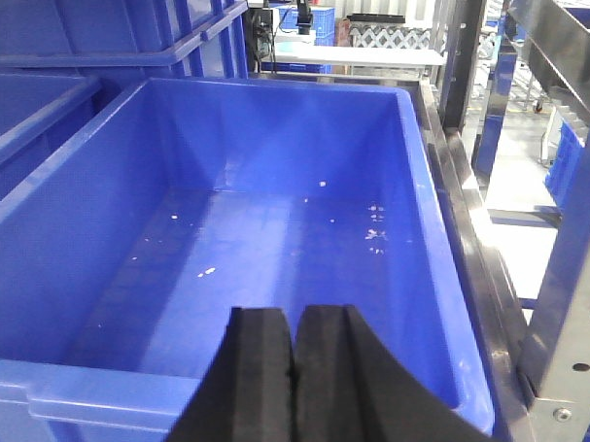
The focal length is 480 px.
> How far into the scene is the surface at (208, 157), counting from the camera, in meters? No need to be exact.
0.67 meters
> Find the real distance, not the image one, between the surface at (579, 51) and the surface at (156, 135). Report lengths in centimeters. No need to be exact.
54 centimeters
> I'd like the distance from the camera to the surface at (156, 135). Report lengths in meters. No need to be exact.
0.64 meters
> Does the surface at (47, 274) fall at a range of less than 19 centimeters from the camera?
no
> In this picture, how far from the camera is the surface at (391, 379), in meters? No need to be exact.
0.09 meters
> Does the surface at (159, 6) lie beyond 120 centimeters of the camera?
no
